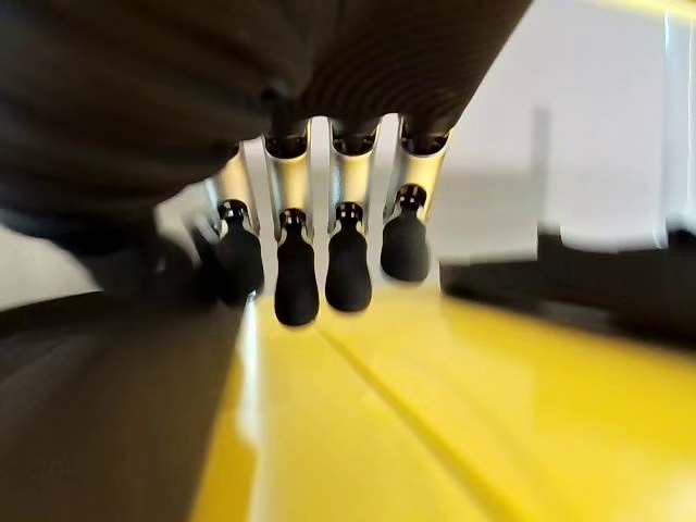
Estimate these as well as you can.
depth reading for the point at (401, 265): 11 cm
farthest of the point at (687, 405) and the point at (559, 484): The point at (687, 405)
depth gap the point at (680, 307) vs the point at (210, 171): 8 cm
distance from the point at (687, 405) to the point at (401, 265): 17 cm
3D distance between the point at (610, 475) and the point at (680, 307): 8 cm
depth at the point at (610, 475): 13 cm
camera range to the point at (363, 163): 12 cm
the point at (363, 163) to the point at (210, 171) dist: 6 cm
